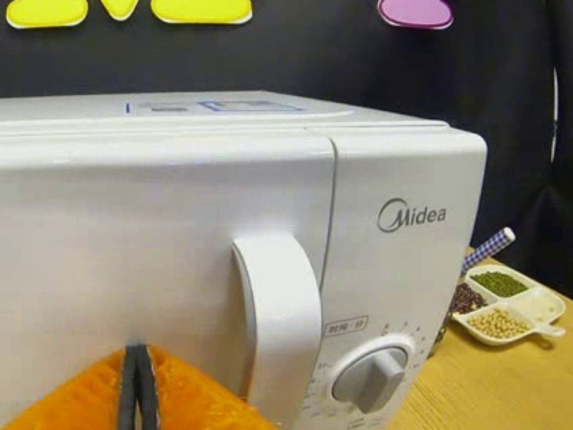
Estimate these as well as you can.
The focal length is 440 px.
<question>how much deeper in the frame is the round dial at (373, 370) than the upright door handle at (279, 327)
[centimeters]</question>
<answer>5.0 cm</answer>
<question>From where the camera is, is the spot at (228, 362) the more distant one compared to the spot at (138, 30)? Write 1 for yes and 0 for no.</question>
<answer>0</answer>
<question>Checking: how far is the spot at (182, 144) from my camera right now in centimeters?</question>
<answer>11.5 cm</answer>
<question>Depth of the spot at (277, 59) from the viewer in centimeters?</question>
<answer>58.6 cm</answer>
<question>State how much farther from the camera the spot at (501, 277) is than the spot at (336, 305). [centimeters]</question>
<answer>35.7 cm</answer>
